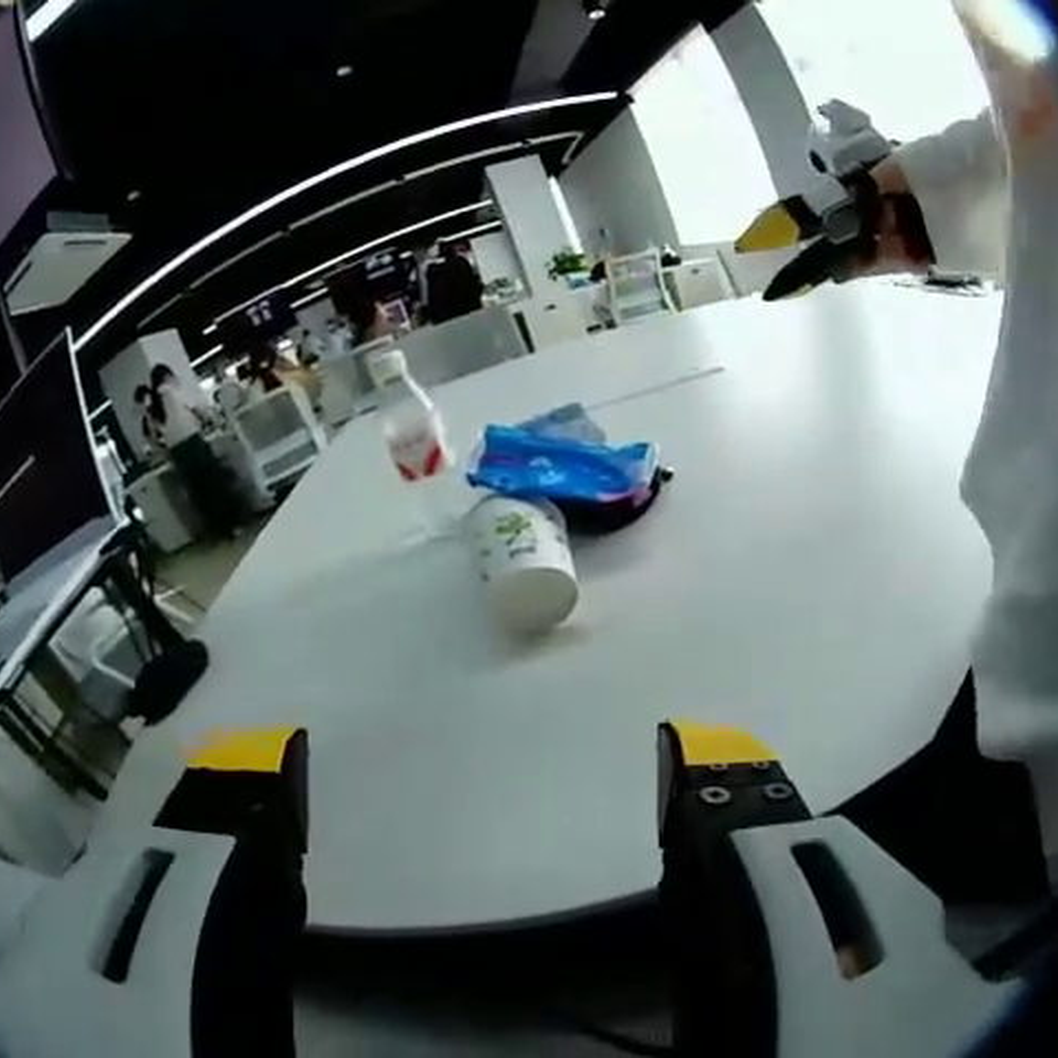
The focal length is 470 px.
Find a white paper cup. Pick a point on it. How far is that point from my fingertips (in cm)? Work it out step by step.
Where the fingertips would meet: at (474, 703), depth ≈ 12.4 cm
White paper cup: at (516, 538), depth ≈ 28.1 cm
Forward = object depth - fingertip depth = 28.1 - 12.4 = 15.7 cm
Right of the fingertips ≈ 2.3 cm
Down from the fingertips ≈ -4.1 cm
Distance = √(forward² + right² + down²) = √(15.7² + 2.3² + (-4.1)²) = 16.4 cm
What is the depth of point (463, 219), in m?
4.981
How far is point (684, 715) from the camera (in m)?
0.196
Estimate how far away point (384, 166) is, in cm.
394.3
